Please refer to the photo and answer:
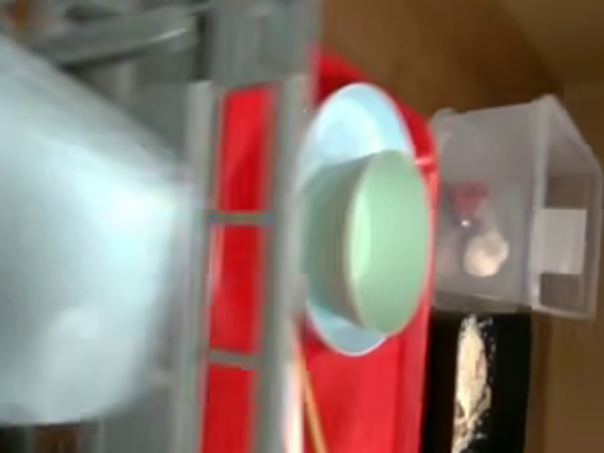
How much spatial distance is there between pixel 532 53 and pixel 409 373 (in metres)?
0.552

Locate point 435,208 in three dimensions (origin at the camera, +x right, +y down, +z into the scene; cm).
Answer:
(12.0, -1.6, 59.8)

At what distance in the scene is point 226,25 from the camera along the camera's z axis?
0.255 m

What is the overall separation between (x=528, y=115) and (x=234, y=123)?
301 millimetres

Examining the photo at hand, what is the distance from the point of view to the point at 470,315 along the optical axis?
67.5 cm

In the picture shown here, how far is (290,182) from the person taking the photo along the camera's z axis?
0.237m

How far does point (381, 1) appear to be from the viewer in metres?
0.524

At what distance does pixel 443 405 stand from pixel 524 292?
122mm

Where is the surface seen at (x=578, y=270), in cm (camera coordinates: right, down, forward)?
(32.9, 5.4, 78.9)

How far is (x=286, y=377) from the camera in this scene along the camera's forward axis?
0.232 metres

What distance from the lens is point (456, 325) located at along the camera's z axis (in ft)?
1.890

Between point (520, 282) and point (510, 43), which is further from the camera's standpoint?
point (510, 43)

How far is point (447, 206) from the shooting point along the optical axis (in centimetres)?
59.8

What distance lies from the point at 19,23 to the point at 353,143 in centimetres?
26.6

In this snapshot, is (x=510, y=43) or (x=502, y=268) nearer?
(x=502, y=268)

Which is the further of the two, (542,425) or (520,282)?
(542,425)

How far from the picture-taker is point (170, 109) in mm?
263

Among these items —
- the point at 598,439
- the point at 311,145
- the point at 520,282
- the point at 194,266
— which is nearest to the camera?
the point at 194,266

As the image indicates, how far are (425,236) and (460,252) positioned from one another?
0.395ft

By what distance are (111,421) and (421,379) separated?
1.169 ft

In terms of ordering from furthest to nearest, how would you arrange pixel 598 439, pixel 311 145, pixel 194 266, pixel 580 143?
pixel 598 439
pixel 580 143
pixel 311 145
pixel 194 266

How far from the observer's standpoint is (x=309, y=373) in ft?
1.424

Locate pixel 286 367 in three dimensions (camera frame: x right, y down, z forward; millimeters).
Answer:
(-6, 50, 232)
